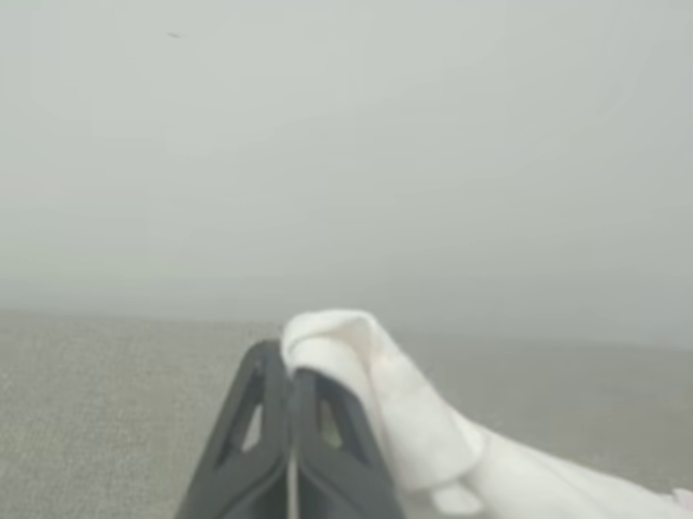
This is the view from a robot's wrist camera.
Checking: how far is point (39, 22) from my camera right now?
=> 545 mm.
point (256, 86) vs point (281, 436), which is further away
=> Point (256, 86).
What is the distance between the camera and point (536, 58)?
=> 585 mm.
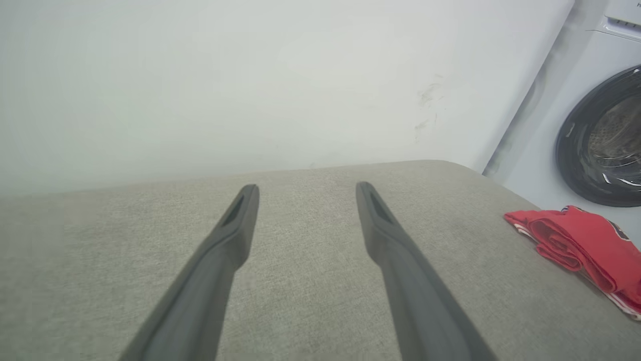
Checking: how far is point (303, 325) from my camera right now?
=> 186 mm.
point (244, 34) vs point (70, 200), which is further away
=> Point (244, 34).
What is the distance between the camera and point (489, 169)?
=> 1049 mm.
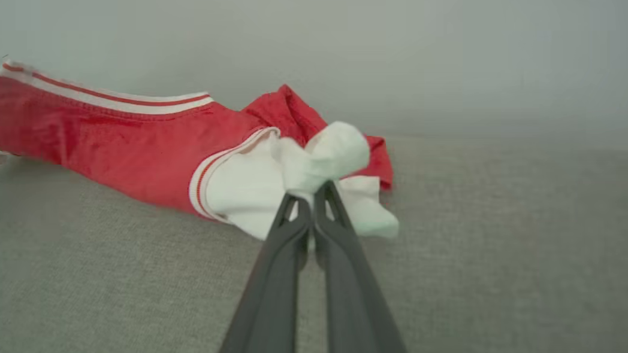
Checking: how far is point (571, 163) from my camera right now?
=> 238 mm.
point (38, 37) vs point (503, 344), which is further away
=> Point (38, 37).
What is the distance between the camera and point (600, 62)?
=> 322 mm.
